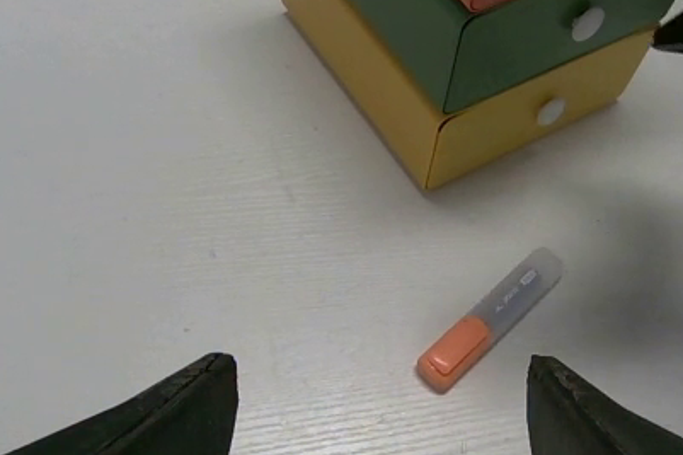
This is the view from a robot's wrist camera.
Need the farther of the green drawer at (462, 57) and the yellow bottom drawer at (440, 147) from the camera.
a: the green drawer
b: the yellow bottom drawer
b: the yellow bottom drawer
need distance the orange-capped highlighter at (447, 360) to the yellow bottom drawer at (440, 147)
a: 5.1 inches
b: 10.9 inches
a: 5.1 inches
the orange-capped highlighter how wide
1.0 inches.
